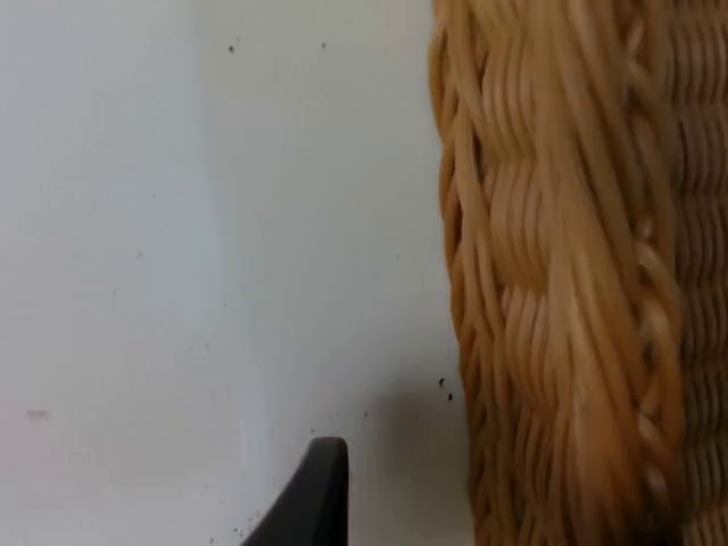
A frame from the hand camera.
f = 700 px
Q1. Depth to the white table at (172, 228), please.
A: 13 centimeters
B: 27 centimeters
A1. A: 13 centimeters

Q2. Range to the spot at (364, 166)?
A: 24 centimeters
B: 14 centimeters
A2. B: 14 centimeters

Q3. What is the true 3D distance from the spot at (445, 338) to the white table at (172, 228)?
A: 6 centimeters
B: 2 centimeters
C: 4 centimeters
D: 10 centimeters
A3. A: 6 centimeters

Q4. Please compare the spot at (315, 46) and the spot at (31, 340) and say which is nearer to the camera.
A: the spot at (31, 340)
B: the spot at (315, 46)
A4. A: the spot at (31, 340)

